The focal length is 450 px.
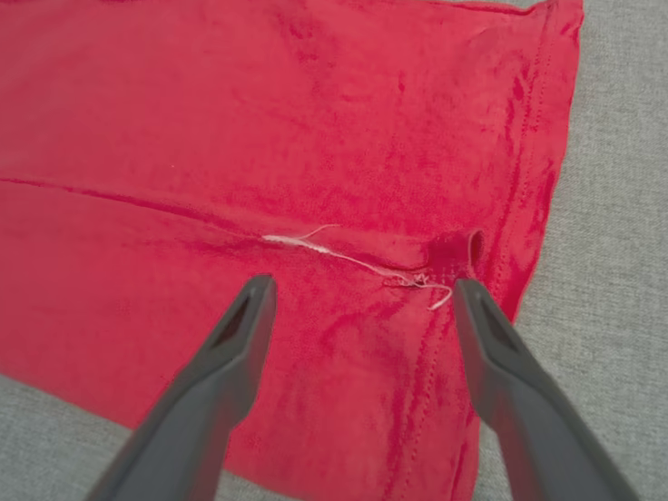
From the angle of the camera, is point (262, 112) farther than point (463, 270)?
Yes

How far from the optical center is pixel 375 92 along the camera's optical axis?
0.197 m

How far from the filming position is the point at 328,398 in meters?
0.143

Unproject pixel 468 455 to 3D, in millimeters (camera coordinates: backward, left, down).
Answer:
(-130, -40, 60)

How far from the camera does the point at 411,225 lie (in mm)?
165

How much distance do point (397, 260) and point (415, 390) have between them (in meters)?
0.045

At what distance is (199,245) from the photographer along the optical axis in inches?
6.92

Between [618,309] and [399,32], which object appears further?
[399,32]

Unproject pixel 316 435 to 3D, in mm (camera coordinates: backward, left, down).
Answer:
(-140, 6, 58)

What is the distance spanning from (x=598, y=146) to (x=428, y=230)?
0.256ft

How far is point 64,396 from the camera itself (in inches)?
6.42

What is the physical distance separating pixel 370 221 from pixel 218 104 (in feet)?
0.324

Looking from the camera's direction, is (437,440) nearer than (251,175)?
Yes

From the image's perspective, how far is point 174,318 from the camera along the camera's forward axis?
0.542 ft

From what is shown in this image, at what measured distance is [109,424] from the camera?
15.7cm

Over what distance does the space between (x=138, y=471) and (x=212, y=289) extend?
108 mm

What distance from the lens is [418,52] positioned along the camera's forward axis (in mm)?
203
